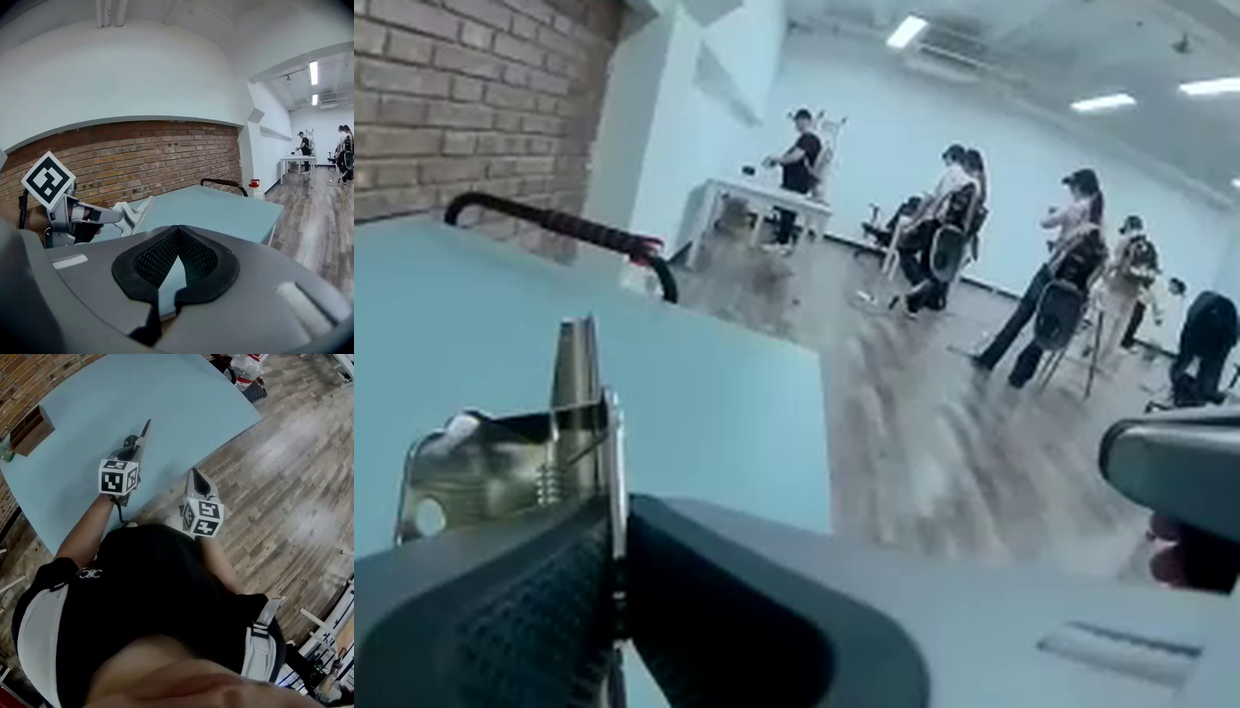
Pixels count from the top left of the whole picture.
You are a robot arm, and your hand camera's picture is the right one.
Kindly provide the distance between the surface at <946, 111> and the surface at <940, 420>.
(A) 2.01 meters (B) 9.54 meters (C) 4.38 meters (D) 20.79 meters

(C) 4.38 meters

Kindly provide the distance between the surface at <1010, 5> and the surface at <662, 20>.
(A) 8.68 meters (B) 4.39 meters (C) 6.17 meters (D) 12.20 meters

(B) 4.39 meters

Kindly provide the distance between the surface at <1016, 14> and the surface at <565, 149>.
(A) 1.36 meters (B) 2.63 meters (C) 5.07 meters (D) 9.80 meters

(C) 5.07 meters

Please verify whether the lens is less than 2 meters from the surface at <565, 149>.
(A) No (B) Yes

(B) Yes

Give the range difference of the surface at <1010, 5> relative to the surface at <940, 420>.
(A) 2.55 meters (B) 1.35 meters

(B) 1.35 meters

Where along the depth axis is the surface at <946, 111>, counting from the camera?
(A) 11.18 meters (B) 2.69 meters (C) 5.48 meters

(C) 5.48 meters

Is it the case that the surface at <1016, 14> is closer to the camera than the surface at <662, 20>?
(A) No (B) Yes

(A) No

